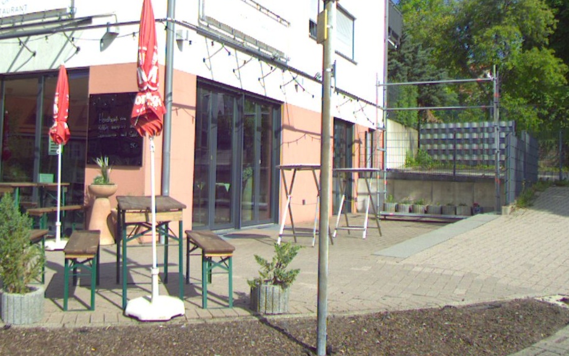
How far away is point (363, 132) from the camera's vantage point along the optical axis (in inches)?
715

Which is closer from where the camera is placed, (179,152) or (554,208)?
(179,152)

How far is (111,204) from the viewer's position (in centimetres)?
855

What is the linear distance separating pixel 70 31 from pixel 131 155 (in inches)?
86.4

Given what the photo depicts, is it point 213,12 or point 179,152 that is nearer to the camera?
point 179,152

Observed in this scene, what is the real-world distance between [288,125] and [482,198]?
6200mm

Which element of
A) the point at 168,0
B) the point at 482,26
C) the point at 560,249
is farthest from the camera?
the point at 482,26

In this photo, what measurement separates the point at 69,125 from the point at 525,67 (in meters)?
22.6

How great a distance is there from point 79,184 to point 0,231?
1.36 metres

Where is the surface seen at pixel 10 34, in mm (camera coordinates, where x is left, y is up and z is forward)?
(3894, 1953, 8162)

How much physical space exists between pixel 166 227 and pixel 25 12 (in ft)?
13.4

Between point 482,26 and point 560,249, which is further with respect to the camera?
point 482,26

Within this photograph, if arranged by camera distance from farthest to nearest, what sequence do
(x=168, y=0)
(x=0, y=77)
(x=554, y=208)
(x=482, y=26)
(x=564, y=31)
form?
(x=564, y=31), (x=482, y=26), (x=554, y=208), (x=0, y=77), (x=168, y=0)

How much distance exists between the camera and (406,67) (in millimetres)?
24557

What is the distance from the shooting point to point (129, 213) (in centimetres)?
449

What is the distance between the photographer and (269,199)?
1294 centimetres

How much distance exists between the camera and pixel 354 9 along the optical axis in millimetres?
17238

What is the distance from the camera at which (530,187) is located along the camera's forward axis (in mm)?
13840

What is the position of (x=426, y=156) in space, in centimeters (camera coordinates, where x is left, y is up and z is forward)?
(-546, 84, 2556)

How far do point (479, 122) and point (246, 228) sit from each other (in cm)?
1586

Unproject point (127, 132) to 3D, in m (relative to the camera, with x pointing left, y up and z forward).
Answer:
(2.23, 0.61, 8.46)

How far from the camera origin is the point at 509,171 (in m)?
11.7

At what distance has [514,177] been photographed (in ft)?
40.5
